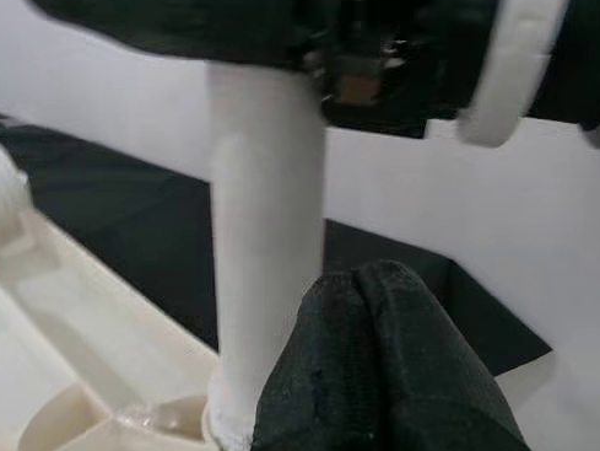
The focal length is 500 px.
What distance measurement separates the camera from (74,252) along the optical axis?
355 mm

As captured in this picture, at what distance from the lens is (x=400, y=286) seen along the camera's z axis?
8.1 cm

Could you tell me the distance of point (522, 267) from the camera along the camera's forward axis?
1.244ft

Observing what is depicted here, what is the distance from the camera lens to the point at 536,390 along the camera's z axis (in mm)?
411

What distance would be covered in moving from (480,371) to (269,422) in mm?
28

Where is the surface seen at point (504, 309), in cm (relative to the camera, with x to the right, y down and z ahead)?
(16.8, 6.8, 39.8)

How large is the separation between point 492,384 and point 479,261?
35.6 centimetres

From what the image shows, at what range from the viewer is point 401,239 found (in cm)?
43.5

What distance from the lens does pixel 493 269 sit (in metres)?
0.394

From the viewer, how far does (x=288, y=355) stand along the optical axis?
71 millimetres

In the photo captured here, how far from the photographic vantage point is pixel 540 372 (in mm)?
403

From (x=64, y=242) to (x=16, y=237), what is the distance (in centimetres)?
5.6

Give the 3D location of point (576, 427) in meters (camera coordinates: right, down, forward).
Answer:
(0.233, 0.170, 0.403)

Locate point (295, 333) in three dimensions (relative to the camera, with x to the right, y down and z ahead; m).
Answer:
(-0.001, 0.017, 0.077)

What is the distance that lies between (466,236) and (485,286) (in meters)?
0.046

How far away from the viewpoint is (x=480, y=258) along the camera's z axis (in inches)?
15.65
